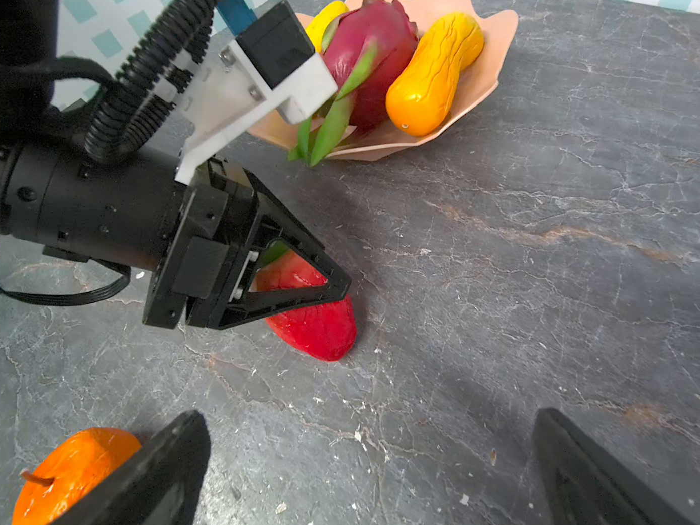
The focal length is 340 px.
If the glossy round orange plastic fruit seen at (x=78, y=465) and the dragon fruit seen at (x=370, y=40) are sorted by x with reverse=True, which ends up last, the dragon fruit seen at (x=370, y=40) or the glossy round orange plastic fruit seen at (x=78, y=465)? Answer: the glossy round orange plastic fruit
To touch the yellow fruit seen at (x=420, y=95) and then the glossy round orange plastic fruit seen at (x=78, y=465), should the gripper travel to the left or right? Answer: left
